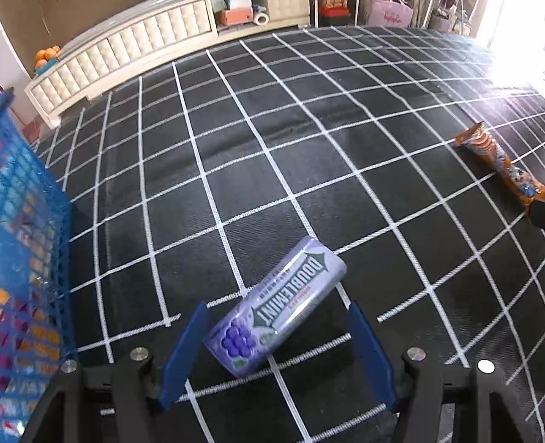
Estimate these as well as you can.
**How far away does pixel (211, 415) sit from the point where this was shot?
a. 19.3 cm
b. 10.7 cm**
b

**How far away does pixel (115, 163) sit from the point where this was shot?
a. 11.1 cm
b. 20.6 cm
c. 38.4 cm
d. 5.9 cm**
b

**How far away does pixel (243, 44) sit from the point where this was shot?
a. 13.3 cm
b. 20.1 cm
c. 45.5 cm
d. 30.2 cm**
d

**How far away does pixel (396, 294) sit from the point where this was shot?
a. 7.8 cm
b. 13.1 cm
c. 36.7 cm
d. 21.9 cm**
b

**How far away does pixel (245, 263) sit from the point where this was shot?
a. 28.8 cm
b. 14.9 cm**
b

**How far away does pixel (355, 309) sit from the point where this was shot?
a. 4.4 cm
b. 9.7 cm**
b

